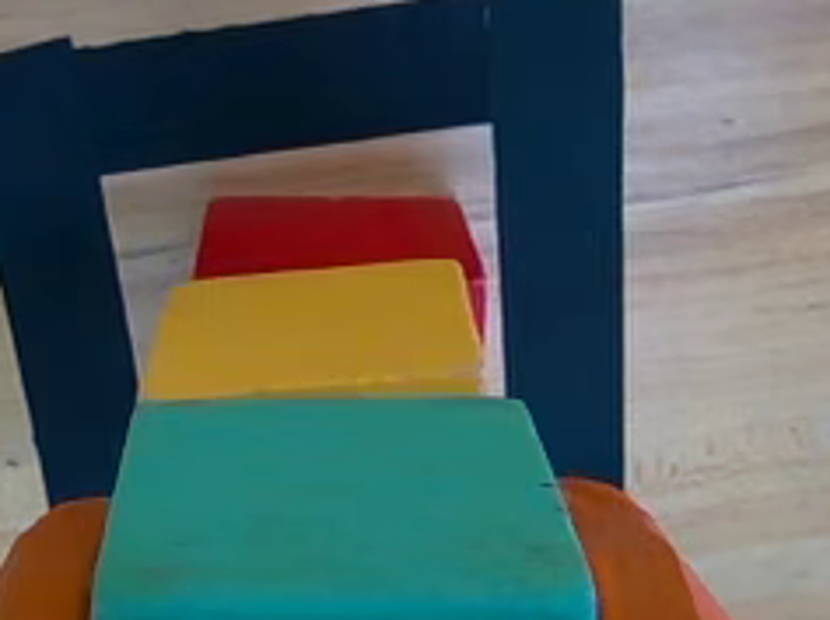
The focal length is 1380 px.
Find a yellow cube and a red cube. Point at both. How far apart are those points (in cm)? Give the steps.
Yellow cube: pixel (379, 331), depth ≈ 15.8 cm
Red cube: pixel (257, 236), depth ≈ 20.8 cm
Offset in the image plane ≈ 2.3 cm
Depth offset = 20.8 − 15.8 = 5.0 cm
Distance = √(offset in the image plane² + depth offset²) = √(2.3² + 5.0²) = 5.5 cm
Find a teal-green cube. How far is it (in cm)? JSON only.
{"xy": [341, 614], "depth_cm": 10.7}
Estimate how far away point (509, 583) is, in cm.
10.8
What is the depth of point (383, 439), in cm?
12.7
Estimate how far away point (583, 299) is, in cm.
22.6
